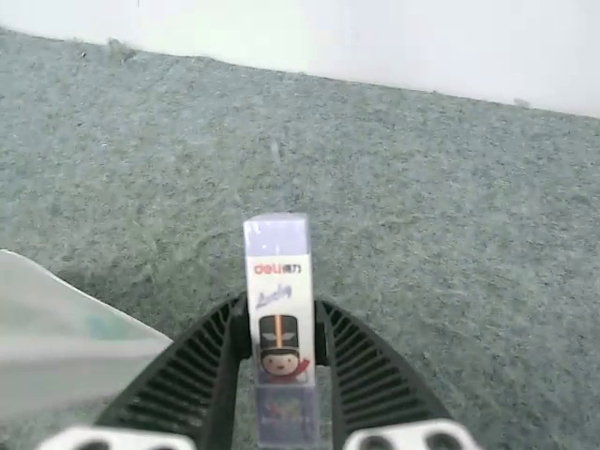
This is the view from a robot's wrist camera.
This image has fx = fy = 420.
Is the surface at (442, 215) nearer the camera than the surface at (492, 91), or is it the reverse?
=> the surface at (442, 215)
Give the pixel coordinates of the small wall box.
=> no small wall box in view
